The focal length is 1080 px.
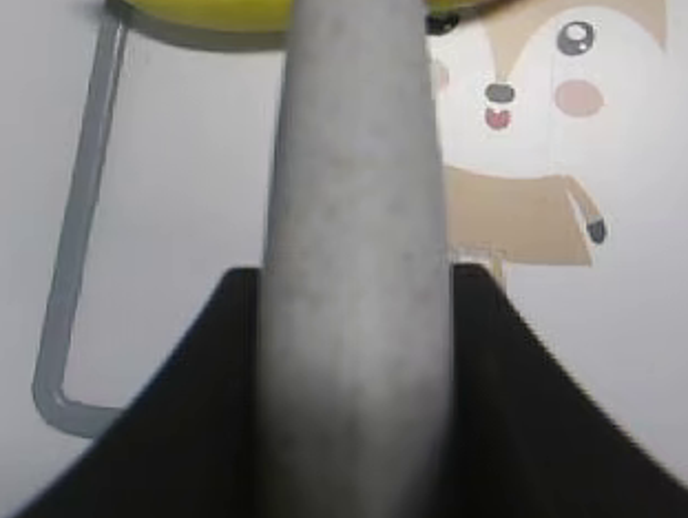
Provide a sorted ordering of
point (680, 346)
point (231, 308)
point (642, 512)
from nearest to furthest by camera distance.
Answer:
point (642, 512) < point (231, 308) < point (680, 346)

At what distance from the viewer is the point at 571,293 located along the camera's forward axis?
0.295m

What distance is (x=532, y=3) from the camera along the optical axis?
0.298 m

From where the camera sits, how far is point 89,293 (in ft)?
0.983

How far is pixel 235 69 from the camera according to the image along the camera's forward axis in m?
0.300

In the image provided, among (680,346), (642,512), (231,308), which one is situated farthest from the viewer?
(680,346)

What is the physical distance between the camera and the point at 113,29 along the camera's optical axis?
0.989ft

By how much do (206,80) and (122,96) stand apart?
0.024m

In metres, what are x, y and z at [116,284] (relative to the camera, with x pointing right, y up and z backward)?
(-0.062, -0.007, -0.299)

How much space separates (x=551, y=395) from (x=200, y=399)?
0.029 m

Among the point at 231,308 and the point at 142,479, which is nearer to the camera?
the point at 142,479

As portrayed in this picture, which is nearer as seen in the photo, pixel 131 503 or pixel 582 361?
pixel 131 503

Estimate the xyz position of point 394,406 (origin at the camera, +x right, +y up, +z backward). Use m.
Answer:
(0.004, -0.012, -0.090)

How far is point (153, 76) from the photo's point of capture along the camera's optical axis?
0.301 meters

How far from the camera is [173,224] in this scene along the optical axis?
29.9 centimetres

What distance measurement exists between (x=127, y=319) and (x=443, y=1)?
0.120 m

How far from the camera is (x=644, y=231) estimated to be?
0.295 metres

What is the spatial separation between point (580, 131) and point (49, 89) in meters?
0.150

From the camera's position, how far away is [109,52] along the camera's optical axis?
301mm

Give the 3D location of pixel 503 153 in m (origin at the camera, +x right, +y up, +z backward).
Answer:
(0.044, 0.029, -0.297)

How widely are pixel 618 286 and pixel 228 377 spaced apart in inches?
8.55

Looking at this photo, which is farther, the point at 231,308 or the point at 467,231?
the point at 467,231
